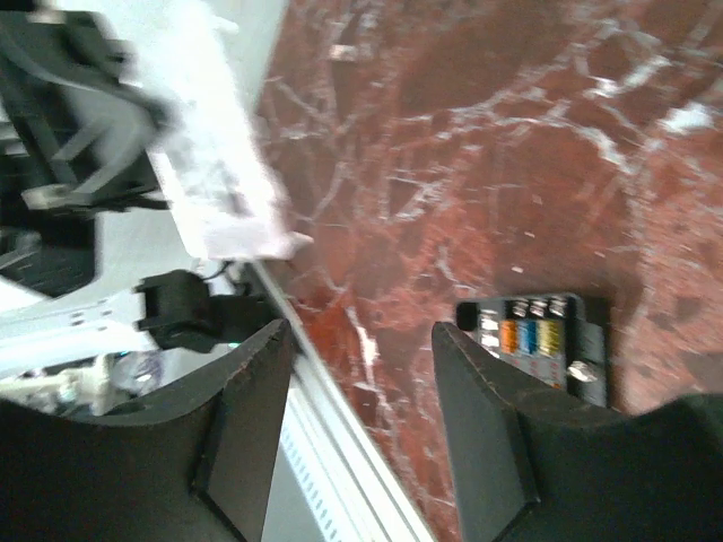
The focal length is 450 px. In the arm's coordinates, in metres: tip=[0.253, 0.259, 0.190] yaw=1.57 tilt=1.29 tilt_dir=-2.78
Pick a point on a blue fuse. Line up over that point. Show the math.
Blue fuse: at (528, 326)
Where the gripper would land: (580, 348)
Offset right in the picture ≈ -0.022 m
Offset up in the picture ≈ 0.014 m
Picture right, in the arm's axes = (cos(yaw), sin(yaw)) = (cos(1.57), sin(1.57)) = (0.001, 1.000)
Picture up, in the arm's axes = (-sin(yaw), cos(yaw)) = (-1.000, 0.001)
Move = offset right × picture right + offset up × picture up = -0.022 × (0.001, 1.000) + 0.014 × (-1.000, 0.001) = (-0.014, -0.022) m
Goal = tip + move = (0.253, 0.259) + (-0.014, -0.022) = (0.239, 0.237) m
Distance to move = √((-0.014)² + (-0.022)²) = 0.026 m
Lined up already (within 0.02 m)? 0.026 ≥ 0.02, so no
